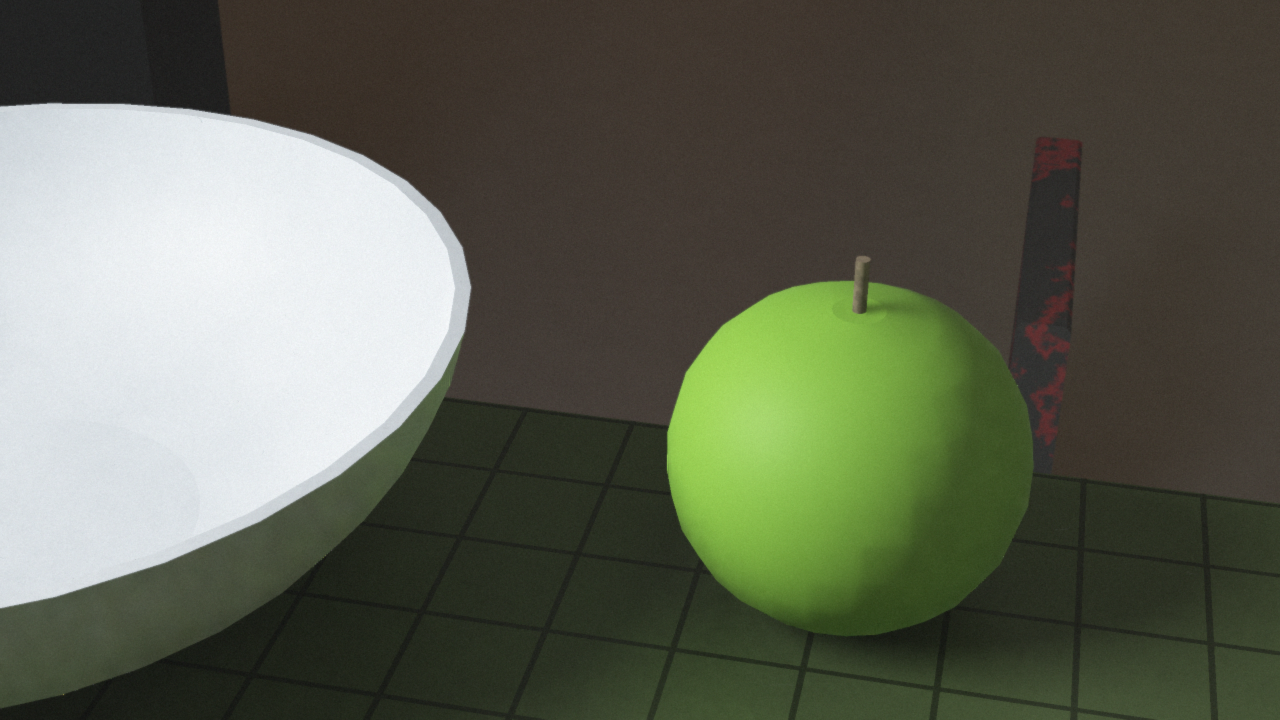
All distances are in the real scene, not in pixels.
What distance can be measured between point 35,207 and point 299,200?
0.209ft

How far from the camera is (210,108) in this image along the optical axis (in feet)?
5.240

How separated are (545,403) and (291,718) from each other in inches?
62.23

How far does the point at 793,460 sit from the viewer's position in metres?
0.317

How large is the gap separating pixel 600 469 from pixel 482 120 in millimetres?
2149

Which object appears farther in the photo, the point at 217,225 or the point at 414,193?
the point at 217,225

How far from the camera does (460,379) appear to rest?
194.9cm

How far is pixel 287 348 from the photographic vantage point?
406 millimetres

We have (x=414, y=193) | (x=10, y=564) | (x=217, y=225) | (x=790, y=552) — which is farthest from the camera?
(x=217, y=225)

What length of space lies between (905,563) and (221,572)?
11.3cm

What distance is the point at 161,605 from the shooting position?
0.288 metres

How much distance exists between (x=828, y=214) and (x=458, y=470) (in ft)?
6.267

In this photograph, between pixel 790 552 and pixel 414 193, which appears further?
pixel 414 193

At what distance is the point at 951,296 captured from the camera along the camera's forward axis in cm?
210.6

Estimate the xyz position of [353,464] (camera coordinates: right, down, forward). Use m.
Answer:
(-0.046, 0.017, 0.305)

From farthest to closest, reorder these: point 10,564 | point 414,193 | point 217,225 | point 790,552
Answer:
point 217,225
point 414,193
point 10,564
point 790,552

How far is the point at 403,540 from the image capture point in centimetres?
37.5

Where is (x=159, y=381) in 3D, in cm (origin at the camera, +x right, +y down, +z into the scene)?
(-10.5, 0.5, 41.3)

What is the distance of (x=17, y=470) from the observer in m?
0.388

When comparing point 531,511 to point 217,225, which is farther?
point 217,225

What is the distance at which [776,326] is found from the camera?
0.331 m

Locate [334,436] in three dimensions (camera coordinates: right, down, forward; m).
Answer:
(-0.062, 0.015, 0.381)

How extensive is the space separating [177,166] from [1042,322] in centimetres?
109.9
